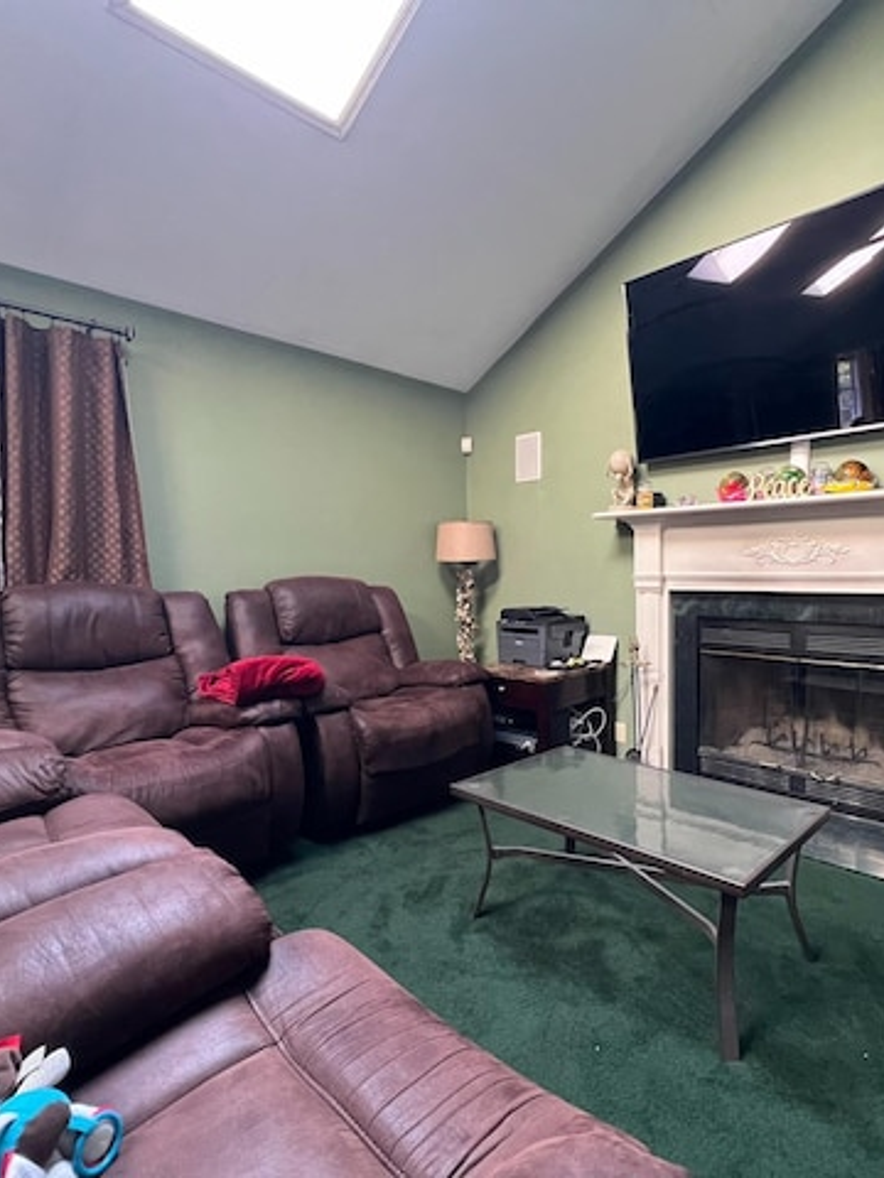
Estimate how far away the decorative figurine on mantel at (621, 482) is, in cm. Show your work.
Opposite edges: (622, 449), (622, 508)
Real size ≈ 29.4 cm
Apparent size = 508 − 449 = 59 px
Focal length ≈ 620 px
Distance from the camera = focal length × real size / apparent size = 620 × 29.4 / 59 = 308.9 cm
